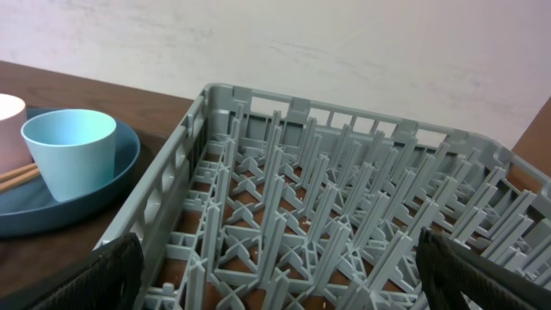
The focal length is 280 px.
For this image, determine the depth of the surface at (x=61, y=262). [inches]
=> approximately 10 in
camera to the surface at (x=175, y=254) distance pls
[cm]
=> approximately 27 cm
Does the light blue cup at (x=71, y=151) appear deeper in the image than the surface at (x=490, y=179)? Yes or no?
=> no
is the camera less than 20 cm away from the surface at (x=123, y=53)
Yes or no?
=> no
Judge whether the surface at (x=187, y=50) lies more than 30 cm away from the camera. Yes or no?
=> yes
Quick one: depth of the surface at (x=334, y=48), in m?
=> approximately 0.54 m
